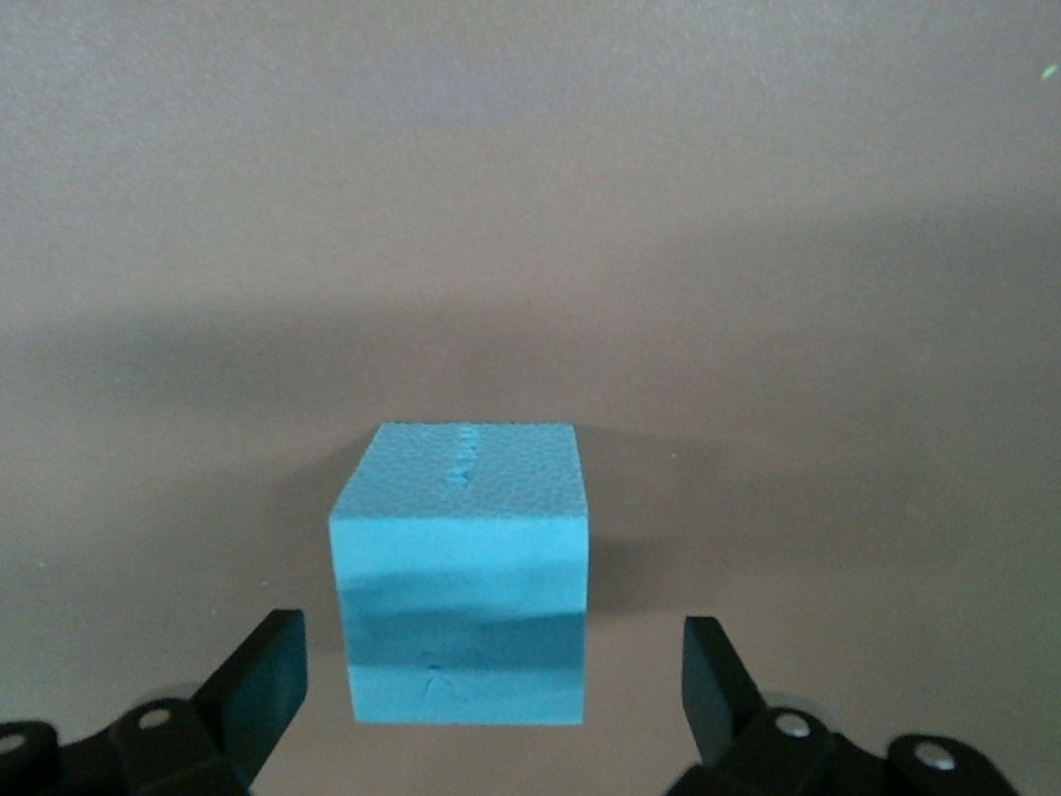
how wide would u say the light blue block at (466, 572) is The light blue block at (466, 572) measures 56 mm across.
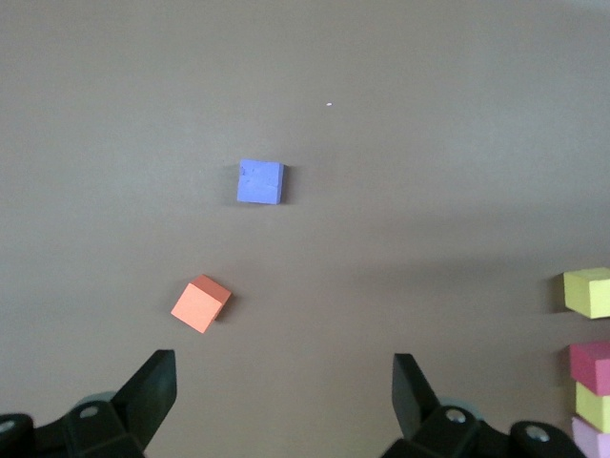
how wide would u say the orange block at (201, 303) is The orange block at (201, 303) measures 63 mm across.
